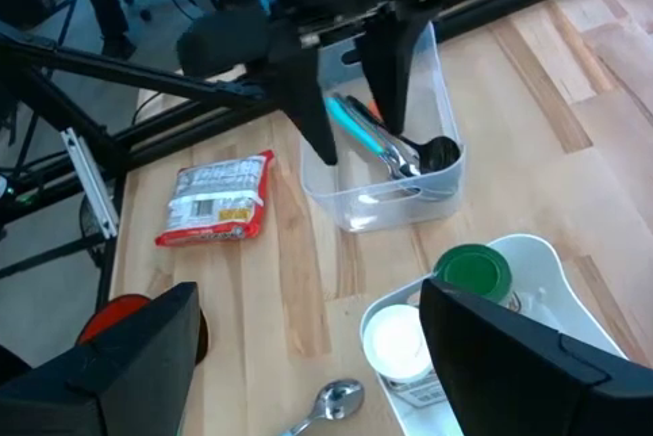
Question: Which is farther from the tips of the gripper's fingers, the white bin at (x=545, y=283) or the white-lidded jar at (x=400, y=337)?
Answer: white bin

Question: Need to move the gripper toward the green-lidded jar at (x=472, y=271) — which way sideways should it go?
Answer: right

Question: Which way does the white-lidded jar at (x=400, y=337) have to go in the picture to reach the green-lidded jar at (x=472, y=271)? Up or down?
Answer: up

